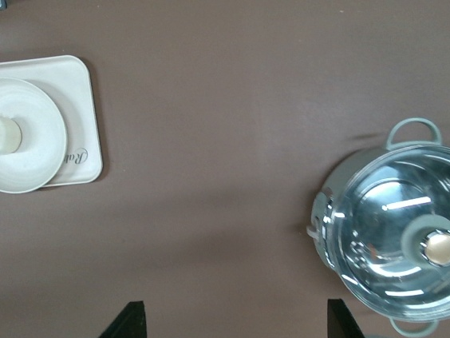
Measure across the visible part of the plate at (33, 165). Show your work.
True size: about 18.6 cm
Opposite edges: (33, 85), (33, 189)
Size in the image = 189 - 85 = 104 px
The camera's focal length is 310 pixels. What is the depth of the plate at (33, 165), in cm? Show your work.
Depth = focal length * true size / size in the image = 310 * 18.6 / 104 = 55.4 cm
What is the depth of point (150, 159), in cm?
54.9
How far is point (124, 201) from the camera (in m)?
0.561
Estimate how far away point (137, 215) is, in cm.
56.3
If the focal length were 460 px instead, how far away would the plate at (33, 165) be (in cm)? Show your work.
Depth = focal length * true size / size in the image = 460 * 18.6 / 104 = 82.3 cm
